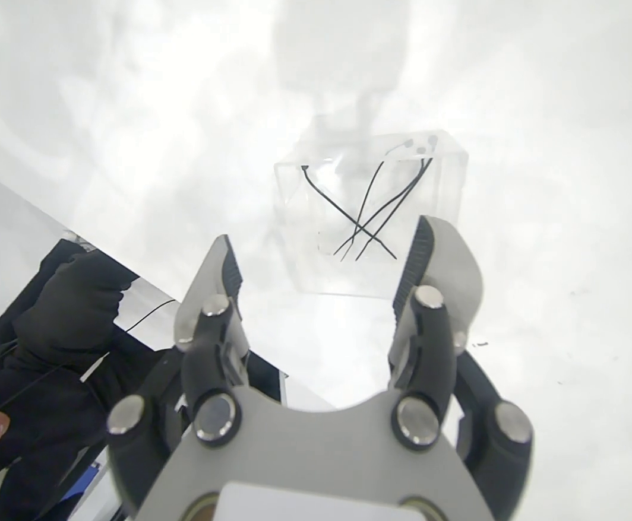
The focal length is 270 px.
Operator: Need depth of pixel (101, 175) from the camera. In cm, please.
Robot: approx. 21.1 centimeters
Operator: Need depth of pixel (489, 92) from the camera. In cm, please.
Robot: approx. 12.2 centimeters
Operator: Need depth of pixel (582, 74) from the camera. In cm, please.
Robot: approx. 11.1 centimeters
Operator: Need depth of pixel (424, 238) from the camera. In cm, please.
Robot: approx. 10.4 centimeters
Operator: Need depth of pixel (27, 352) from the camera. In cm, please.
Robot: approx. 69.1 centimeters
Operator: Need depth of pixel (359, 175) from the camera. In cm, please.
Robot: approx. 16.4 centimeters
